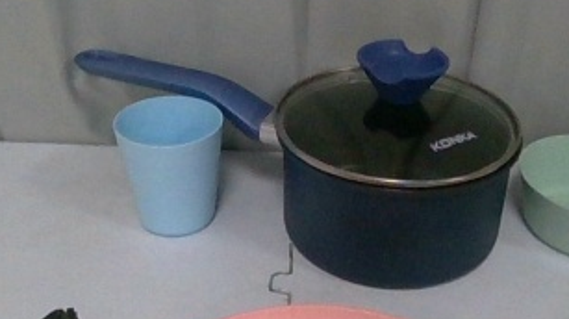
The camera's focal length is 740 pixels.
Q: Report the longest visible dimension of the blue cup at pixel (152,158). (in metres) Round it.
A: 0.10 metres
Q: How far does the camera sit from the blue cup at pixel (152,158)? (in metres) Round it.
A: 0.50 metres
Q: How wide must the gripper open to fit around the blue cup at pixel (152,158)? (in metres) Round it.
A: 0.07 metres
